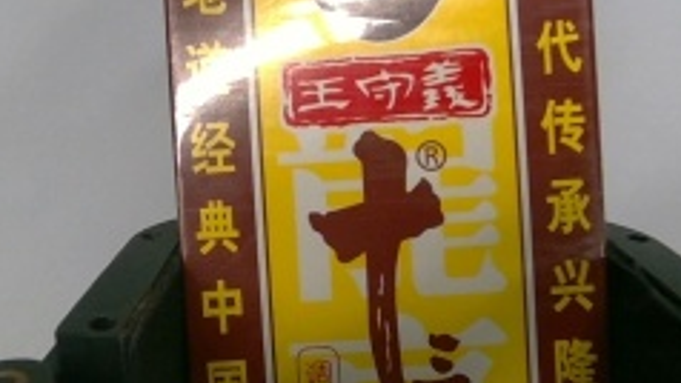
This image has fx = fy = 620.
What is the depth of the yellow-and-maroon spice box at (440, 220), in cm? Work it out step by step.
Real size ≈ 5.3 cm
Endpoints: (180, 237), (603, 211)
Size in pixels = sqrt((603 - 180)^2 + (237 - 211)^2) = 424 px
Distance = focal length * real size / size in pixels = 620 * 5.3 / 424 = 7.8 cm
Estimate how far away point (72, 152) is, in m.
0.152
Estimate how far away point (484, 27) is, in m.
0.077
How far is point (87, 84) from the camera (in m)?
0.153
